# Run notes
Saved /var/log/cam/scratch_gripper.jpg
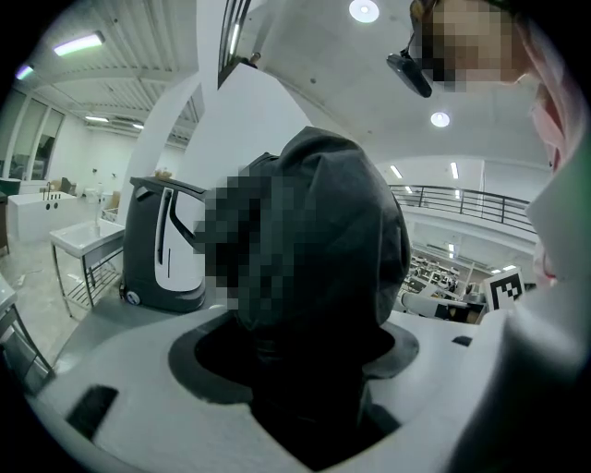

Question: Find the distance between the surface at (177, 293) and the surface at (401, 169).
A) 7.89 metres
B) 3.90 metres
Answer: A

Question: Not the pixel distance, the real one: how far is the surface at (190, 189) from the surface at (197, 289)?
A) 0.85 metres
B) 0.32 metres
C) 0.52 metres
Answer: A

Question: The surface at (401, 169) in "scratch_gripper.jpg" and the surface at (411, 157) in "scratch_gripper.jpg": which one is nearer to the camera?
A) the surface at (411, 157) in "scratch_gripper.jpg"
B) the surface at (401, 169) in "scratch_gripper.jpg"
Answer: A

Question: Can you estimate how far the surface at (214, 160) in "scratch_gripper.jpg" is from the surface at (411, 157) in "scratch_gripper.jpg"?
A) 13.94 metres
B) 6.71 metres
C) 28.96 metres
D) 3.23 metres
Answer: B

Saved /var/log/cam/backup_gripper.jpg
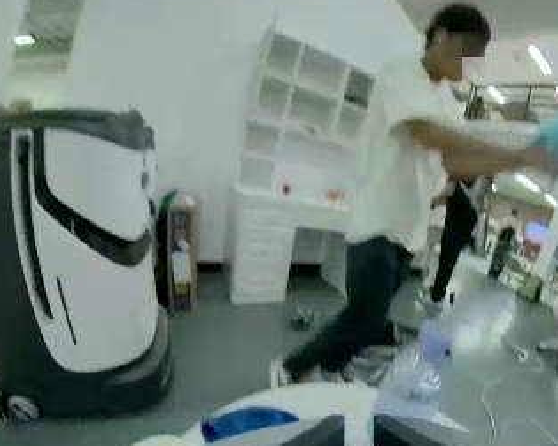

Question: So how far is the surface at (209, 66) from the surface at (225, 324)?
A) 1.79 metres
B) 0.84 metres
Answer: A

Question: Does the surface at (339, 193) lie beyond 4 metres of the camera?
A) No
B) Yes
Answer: A

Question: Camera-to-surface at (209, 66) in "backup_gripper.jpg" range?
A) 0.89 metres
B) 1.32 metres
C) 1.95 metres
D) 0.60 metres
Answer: C

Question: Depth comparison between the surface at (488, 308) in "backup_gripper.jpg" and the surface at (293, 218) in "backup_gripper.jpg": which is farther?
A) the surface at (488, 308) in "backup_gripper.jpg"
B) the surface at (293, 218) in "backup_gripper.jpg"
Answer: A

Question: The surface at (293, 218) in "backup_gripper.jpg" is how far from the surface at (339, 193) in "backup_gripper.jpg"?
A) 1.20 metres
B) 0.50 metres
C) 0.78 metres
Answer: C

